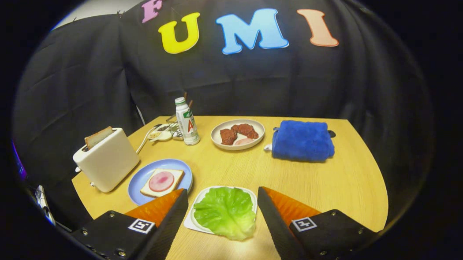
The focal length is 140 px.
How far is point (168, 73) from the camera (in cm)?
80.1
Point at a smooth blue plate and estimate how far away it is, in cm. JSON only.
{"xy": [169, 163], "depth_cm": 41.6}
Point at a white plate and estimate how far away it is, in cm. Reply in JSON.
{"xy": [226, 124], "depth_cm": 61.9}
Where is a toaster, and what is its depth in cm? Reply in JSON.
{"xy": [106, 161], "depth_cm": 32.4}
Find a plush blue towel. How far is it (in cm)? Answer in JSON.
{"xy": [303, 143], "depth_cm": 33.3}
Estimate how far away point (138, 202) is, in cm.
27.0
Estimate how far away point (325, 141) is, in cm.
30.2
